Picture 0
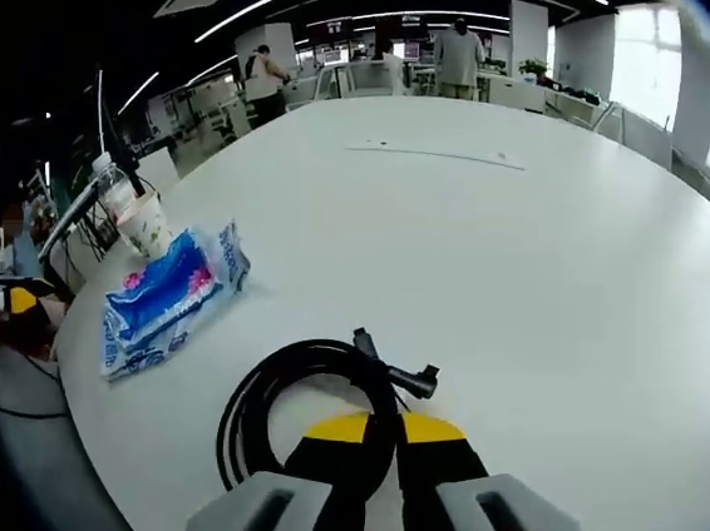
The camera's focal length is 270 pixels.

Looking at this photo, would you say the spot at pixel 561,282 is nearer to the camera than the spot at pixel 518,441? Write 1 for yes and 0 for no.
0
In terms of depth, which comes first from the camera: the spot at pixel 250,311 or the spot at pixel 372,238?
spot at pixel 250,311
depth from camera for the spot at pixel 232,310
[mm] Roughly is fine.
208
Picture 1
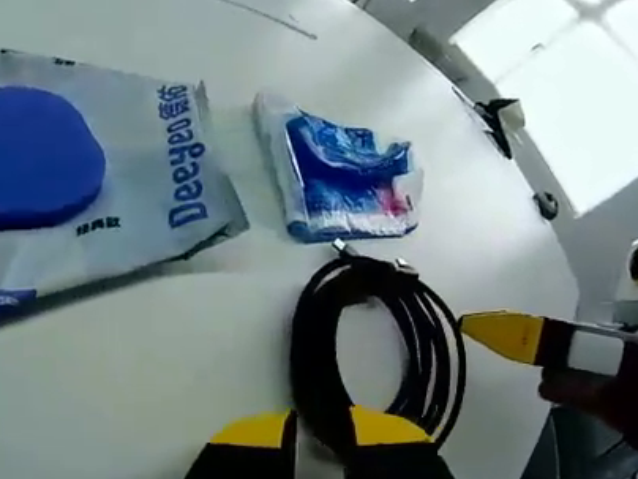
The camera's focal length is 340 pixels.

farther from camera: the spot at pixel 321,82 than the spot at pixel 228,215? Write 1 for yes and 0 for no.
1
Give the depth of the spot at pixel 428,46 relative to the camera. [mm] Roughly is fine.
1834
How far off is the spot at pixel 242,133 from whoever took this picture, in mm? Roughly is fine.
198
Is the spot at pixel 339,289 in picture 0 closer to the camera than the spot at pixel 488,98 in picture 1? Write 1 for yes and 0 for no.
1
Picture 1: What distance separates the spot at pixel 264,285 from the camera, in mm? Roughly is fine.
151
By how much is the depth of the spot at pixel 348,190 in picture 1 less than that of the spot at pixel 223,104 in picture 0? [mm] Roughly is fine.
2854
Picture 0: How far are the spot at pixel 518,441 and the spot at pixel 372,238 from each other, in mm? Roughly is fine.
201
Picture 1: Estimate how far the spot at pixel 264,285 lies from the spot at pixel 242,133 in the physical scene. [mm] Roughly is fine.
102
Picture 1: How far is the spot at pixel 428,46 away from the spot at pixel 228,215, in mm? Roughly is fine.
2245
